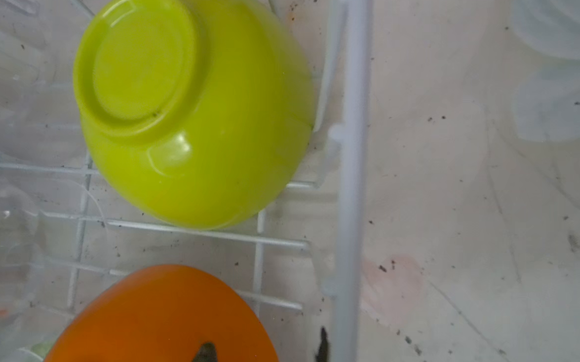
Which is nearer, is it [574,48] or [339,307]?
[339,307]

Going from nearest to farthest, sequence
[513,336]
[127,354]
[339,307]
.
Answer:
[339,307]
[127,354]
[513,336]

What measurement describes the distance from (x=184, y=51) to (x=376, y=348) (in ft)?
0.49

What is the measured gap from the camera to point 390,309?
0.539 ft

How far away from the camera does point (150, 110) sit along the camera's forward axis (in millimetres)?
103

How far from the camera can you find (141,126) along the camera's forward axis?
0.339 ft

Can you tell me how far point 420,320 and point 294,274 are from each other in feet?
0.20

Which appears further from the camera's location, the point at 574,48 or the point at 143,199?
the point at 574,48

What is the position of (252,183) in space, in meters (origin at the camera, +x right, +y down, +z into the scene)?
(-0.015, 0.001, 0.122)

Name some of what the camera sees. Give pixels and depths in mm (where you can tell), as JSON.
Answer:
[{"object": "orange bowl", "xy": [133, 345]}, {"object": "green bowl", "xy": [210, 115], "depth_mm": 107}]

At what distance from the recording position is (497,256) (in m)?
0.16

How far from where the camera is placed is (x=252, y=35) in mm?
115

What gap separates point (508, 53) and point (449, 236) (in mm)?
86

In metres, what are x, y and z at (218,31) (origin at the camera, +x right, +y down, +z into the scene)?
(-0.025, -0.047, 0.109)

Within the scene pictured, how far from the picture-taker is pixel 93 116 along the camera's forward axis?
0.11 meters

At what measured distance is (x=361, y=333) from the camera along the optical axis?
16.9cm

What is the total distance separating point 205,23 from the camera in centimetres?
10.8

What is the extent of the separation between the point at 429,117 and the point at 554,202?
0.201ft
